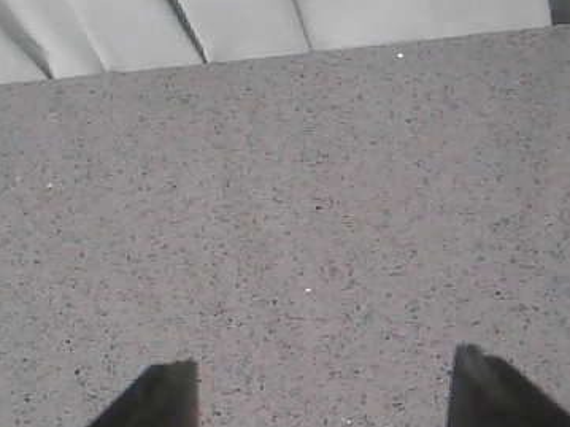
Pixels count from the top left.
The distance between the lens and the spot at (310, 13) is 61.5 cm.
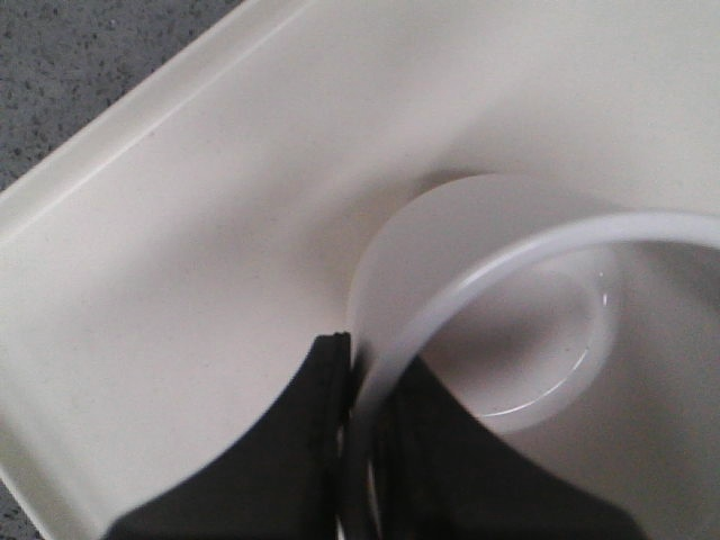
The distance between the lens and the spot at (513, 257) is 8.4 cm.
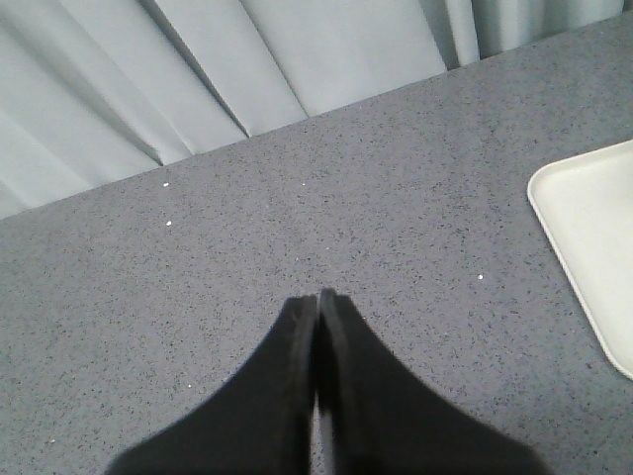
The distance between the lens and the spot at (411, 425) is 6.6 cm.
